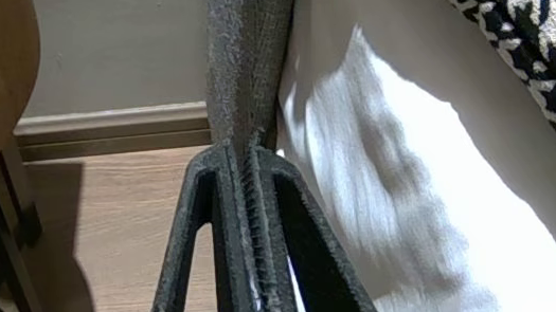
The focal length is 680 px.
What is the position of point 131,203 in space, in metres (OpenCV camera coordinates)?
(-0.226, 0.073, 1.024)

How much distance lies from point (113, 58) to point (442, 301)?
685mm

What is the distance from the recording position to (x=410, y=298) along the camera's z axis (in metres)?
0.37

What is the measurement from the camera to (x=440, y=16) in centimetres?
32.9

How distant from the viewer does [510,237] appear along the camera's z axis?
1.014 feet

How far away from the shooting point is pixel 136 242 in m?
0.97

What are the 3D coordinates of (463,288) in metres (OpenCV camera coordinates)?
(0.085, 0.063, 0.333)

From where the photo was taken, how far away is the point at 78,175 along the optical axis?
1.05 m

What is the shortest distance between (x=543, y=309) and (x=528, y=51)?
0.352 ft

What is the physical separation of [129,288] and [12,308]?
16.5 cm

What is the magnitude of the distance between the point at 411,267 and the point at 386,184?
0.05 metres

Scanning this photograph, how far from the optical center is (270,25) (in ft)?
1.49

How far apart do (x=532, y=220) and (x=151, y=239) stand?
2.441 feet

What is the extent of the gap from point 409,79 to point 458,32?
40 mm

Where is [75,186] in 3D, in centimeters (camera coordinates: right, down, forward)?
(-31.9, 4.8, 103.7)

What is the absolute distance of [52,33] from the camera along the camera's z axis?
874mm

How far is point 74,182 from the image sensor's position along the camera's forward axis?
3.422 ft

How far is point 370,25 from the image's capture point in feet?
1.24
